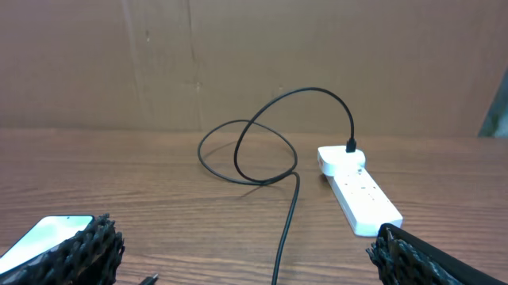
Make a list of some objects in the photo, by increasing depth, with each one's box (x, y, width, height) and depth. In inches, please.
1. white smartphone: [0, 215, 94, 60], 13.1 in
2. white power adapter: [318, 146, 84, 91], 13.5 in

